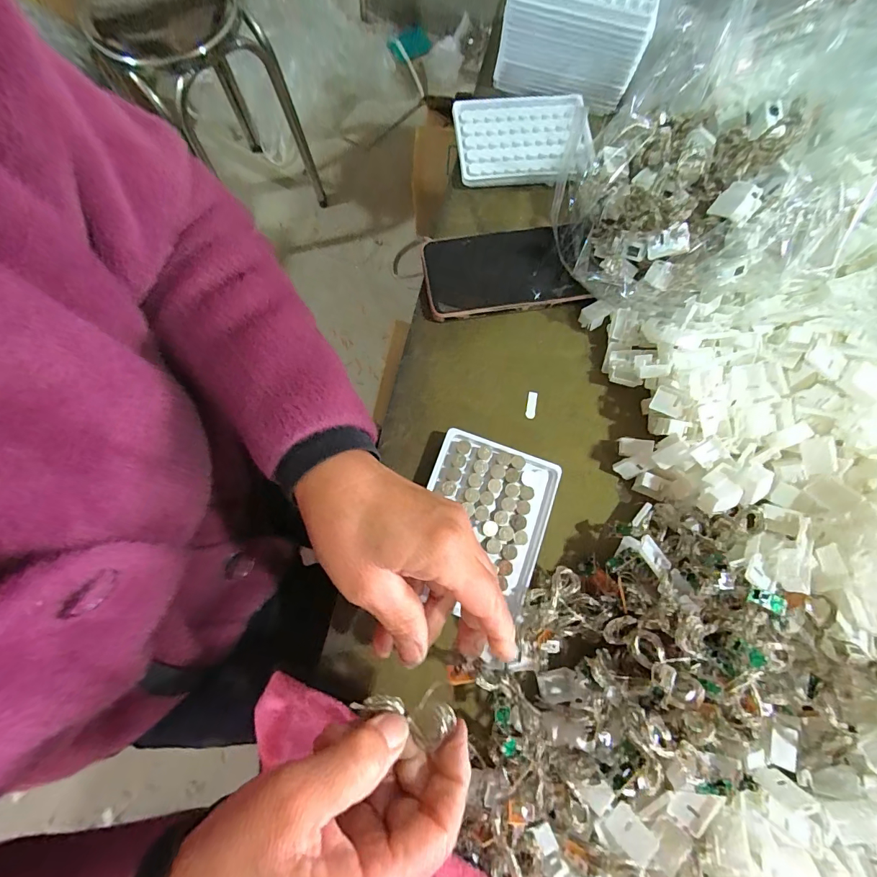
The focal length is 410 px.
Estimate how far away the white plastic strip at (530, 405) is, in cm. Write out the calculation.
Edges: (533, 391), (529, 419)
Actual size ≈ 2.5 cm
Size in pixels = √((533 − 529)² + (419 − 391)²) = 28 px
Depth = focal length × actual size / size in pixels = 410 × 2.5 / 28 = 36.6 cm
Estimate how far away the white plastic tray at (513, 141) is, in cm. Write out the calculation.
Edges: (456, 145), (591, 137)
Actual size ≈ 13.3 cm
Size in pixels = √((591 − 456)² + (145 − 137)²) = 135 px
Depth = focal length × actual size / size in pixels = 410 × 13.3 / 135 = 40.4 cm
